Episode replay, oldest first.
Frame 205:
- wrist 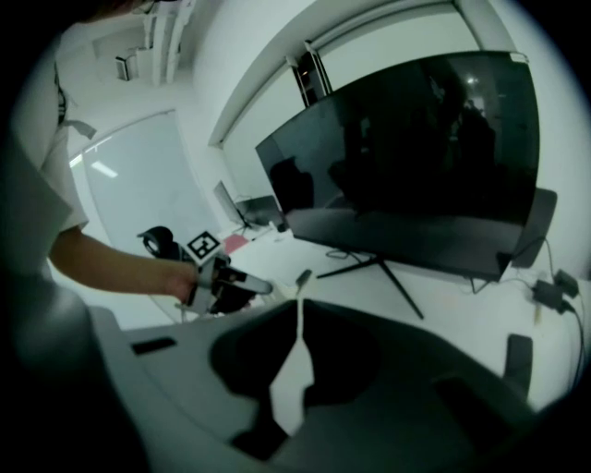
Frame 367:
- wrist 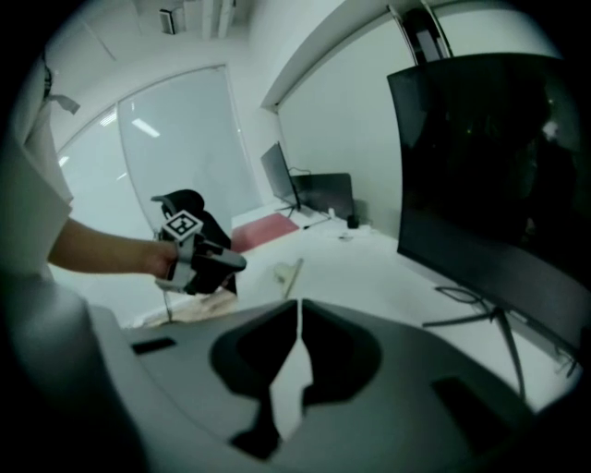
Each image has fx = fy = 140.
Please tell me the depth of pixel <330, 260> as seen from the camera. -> 48.6 centimeters
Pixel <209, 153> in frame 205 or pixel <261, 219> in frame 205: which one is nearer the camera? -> Pixel <261, 219> in frame 205
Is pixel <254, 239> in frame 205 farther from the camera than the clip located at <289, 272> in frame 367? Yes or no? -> Yes
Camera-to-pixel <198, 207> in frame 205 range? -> 140.4 centimeters
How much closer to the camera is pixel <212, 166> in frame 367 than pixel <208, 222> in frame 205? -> 34.3 centimeters
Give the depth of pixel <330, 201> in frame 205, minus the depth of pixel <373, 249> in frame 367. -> -14.3 centimeters
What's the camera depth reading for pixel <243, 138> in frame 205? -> 106.0 centimeters
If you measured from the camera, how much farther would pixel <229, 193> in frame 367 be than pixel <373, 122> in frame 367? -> 80.6 centimeters
